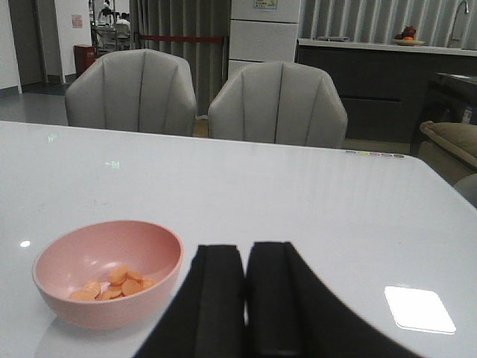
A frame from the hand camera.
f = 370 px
> Judging by the image, how wide do you think the bowl at 82,256 is?
That'd be about 13.2 cm.
> how far away is the bowl at 82,256 from the camera in this shot
It's roughly 39.8 cm from the lens.
